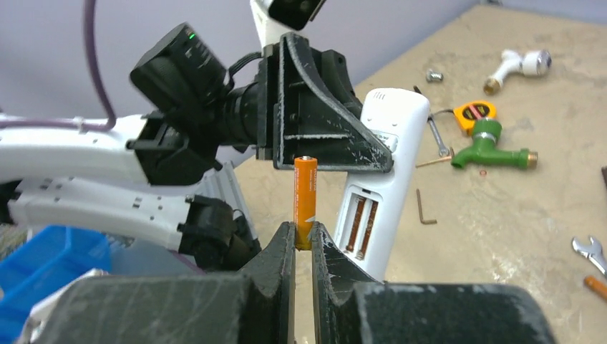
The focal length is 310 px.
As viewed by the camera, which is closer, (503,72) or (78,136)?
(78,136)

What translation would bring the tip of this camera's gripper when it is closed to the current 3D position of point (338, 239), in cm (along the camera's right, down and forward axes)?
(2.4, 2.1, 8.5)

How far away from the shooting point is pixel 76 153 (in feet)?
1.030

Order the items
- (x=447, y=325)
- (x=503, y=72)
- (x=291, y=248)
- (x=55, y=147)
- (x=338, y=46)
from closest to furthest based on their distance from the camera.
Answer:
(x=447, y=325) → (x=291, y=248) → (x=55, y=147) → (x=503, y=72) → (x=338, y=46)

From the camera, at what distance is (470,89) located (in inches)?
22.21

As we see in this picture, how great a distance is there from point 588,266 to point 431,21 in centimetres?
62.8

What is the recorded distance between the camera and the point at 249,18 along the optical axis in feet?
1.959

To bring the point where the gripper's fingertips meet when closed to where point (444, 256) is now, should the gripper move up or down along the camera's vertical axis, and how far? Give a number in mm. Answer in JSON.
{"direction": "down", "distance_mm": 77}

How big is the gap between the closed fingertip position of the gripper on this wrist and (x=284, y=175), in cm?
49.1

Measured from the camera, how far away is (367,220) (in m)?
0.218

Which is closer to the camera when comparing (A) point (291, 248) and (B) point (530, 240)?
(A) point (291, 248)

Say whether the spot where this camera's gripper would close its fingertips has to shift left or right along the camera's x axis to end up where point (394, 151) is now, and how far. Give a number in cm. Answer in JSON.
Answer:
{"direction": "right", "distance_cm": 5.7}

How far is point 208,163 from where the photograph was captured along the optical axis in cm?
32.4

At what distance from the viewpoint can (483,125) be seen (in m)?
0.458

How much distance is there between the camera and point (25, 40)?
0.484 metres

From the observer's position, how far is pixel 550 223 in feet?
1.211

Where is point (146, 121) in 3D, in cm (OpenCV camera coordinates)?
(-17.1, -5.7, 32.4)

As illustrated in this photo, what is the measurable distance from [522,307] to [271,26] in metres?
0.253

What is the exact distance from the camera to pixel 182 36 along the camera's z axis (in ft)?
0.815

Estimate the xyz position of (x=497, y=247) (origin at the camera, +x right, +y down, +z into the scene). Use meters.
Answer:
(0.230, 0.087, 0.378)

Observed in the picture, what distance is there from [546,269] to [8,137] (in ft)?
1.915

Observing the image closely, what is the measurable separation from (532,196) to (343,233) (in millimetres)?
313

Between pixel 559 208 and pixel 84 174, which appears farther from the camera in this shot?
pixel 559 208

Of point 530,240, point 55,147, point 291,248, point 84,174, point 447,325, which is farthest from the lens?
point 530,240

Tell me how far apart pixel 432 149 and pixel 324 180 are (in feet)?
0.638

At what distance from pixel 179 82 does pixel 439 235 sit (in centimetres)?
36.3

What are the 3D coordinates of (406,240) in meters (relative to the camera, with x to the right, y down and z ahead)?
(0.137, 0.090, 0.435)
